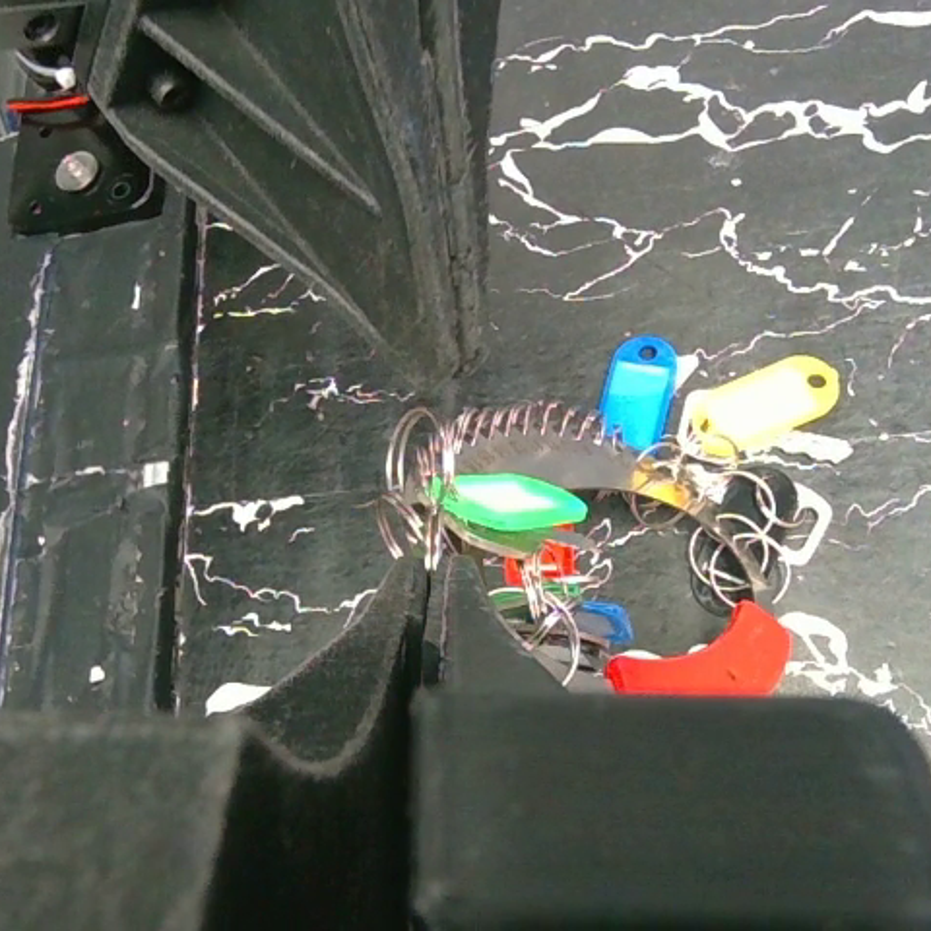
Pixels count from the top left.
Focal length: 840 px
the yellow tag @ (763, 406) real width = 22mm
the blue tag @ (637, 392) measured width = 22mm
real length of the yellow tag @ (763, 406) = 53mm
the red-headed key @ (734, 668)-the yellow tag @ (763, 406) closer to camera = the red-headed key
